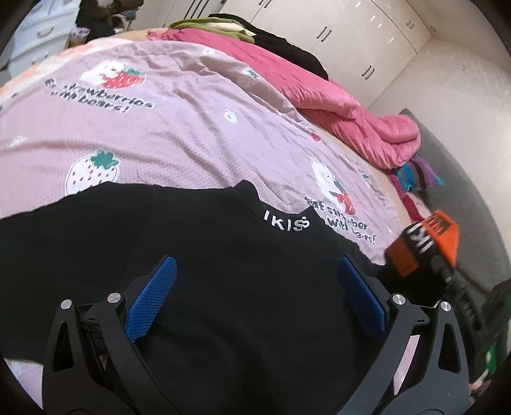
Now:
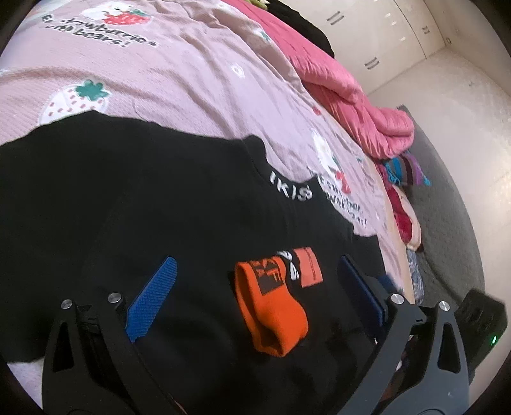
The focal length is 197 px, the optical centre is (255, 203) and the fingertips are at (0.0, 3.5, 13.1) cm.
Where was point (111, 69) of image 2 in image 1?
[117, 138]
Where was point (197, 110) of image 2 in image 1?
[194, 165]
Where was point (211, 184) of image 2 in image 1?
[209, 230]
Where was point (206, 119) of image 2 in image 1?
[203, 172]
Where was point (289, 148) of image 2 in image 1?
[284, 183]
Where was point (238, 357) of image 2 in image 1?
[242, 370]
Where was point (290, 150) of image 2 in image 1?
[286, 184]
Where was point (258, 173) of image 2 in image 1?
[252, 214]
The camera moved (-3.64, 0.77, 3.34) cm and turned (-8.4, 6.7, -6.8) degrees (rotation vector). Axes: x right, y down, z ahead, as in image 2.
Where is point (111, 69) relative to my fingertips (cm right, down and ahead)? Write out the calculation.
In image 1: (117, 138)
Lens distortion: too large to triangulate
Depth ≈ 13.0 cm
Right of the camera ≈ -15.3 cm
Down from the camera ≈ -14.3 cm
Offset = (right, down, depth) - fingertips = (-15.3, -14.3, 13.0) - (0.0, 3.5, 13.1) = (-15.3, -17.8, -0.1) cm
Between the fingers? no
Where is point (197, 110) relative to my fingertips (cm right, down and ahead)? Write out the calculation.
In image 1: (194, 165)
Lens distortion: too large to triangulate
Depth ≈ 19.7 cm
Right of the camera ≈ -6.5 cm
Down from the camera ≈ -10.4 cm
Offset = (right, down, depth) - fingertips = (-6.5, -10.4, 19.7) - (0.0, 3.5, 13.1) = (-6.5, -13.9, 6.6) cm
Between the fingers? no
